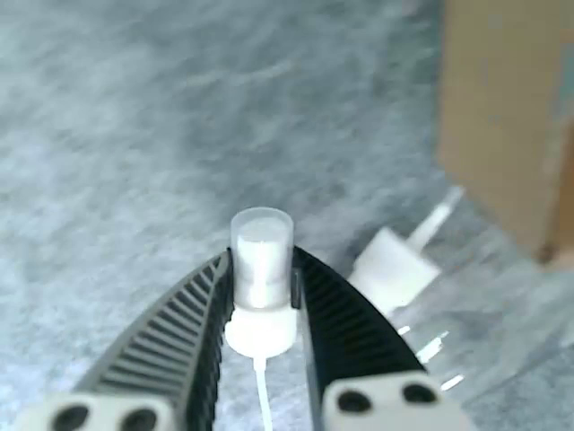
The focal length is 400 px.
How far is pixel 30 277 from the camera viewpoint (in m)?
0.15

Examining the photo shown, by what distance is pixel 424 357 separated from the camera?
177 mm

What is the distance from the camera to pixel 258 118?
122 millimetres

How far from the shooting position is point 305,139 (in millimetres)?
126

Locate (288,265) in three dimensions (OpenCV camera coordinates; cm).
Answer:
(0.1, 1.5, 12.6)

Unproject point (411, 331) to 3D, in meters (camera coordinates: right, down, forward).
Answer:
(0.052, 0.048, 0.168)

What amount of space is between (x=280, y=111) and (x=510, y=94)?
62 mm

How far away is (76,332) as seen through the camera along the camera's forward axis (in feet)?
0.52

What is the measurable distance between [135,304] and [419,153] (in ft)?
0.38

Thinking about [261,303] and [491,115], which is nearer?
[491,115]

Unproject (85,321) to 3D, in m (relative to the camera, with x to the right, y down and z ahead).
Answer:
(-0.077, 0.041, 0.157)

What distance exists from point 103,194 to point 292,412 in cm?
13.1

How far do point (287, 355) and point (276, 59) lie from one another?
0.12 metres

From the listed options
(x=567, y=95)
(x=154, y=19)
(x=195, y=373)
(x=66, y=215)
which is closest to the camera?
(x=567, y=95)

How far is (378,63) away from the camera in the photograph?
11.6 centimetres

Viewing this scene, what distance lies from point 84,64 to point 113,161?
2.9 cm

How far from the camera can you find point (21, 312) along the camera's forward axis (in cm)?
15.3

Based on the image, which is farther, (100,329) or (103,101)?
(100,329)

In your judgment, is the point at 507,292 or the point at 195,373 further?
the point at 507,292

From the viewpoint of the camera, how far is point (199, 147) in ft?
0.41

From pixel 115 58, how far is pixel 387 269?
102 mm

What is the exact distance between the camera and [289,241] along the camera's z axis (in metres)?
0.12

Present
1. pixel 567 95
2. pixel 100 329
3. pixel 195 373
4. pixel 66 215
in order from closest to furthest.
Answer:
1. pixel 567 95
2. pixel 195 373
3. pixel 66 215
4. pixel 100 329
